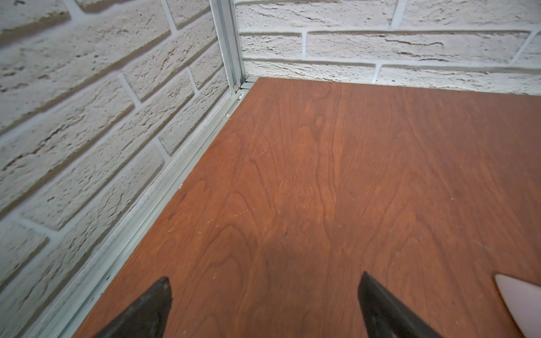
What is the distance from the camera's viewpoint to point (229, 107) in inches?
15.93

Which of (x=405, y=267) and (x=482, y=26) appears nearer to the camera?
(x=405, y=267)

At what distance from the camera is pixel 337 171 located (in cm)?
23.4

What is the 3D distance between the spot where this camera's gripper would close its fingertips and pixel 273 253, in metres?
0.090

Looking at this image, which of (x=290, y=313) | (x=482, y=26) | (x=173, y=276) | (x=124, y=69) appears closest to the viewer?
(x=290, y=313)

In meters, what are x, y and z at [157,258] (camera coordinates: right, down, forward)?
(-0.109, 0.078, 0.191)

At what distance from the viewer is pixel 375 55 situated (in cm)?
34.8

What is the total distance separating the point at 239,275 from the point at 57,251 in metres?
0.204

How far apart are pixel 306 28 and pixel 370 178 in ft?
0.977

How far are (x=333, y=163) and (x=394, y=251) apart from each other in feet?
0.360

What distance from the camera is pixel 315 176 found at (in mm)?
233

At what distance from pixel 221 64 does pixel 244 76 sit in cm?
5.6

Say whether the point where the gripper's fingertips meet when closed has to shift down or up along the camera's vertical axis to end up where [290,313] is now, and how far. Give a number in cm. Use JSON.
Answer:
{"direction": "down", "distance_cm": 5.2}

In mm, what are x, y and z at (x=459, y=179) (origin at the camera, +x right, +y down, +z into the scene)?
(213, 4, 209)

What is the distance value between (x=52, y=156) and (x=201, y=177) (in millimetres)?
141

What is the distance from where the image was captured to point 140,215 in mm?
277

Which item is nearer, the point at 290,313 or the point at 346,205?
the point at 290,313

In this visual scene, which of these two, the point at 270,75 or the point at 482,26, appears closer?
the point at 482,26

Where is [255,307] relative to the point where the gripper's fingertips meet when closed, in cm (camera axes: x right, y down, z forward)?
(-0.8, 5.0, 6.3)

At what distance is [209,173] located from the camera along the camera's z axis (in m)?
0.254

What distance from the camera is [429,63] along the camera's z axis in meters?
0.329

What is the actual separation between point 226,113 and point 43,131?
24.7cm

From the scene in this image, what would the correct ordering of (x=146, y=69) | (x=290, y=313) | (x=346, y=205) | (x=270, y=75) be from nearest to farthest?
(x=290, y=313) < (x=346, y=205) < (x=146, y=69) < (x=270, y=75)

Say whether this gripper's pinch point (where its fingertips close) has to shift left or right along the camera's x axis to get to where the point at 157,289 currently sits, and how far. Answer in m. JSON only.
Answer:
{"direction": "left", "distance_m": 0.047}

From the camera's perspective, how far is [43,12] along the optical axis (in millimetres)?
161

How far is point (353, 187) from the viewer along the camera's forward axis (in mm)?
218

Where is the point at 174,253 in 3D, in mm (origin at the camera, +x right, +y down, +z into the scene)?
(-92, 74, 192)
